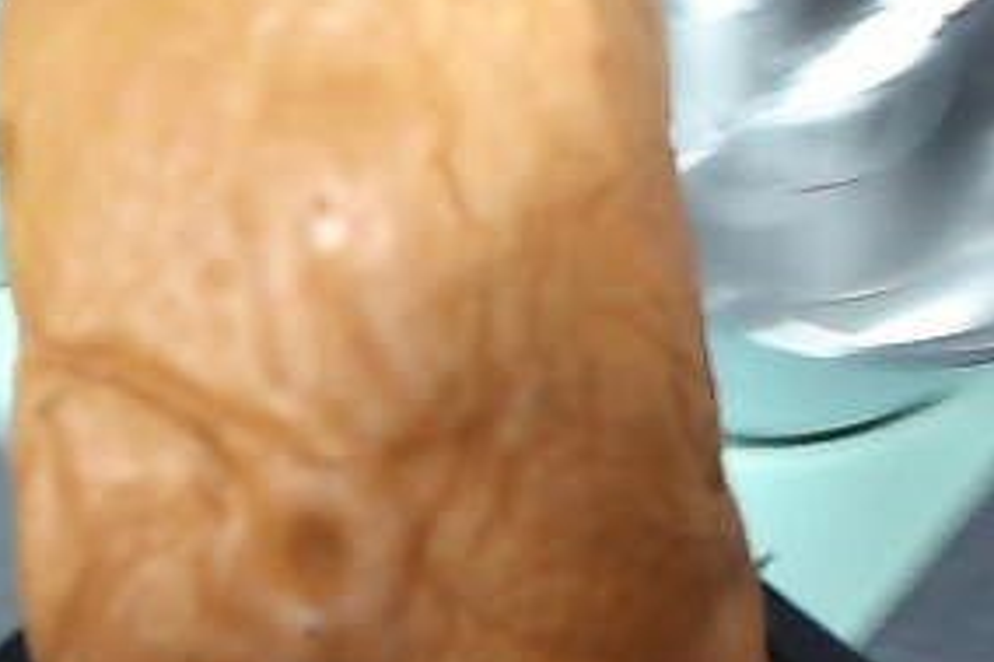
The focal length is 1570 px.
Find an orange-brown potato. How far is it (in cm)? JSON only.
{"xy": [365, 362], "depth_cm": 9.3}
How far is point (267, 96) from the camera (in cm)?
9.6
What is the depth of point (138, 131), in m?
0.098
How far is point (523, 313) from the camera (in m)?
0.096
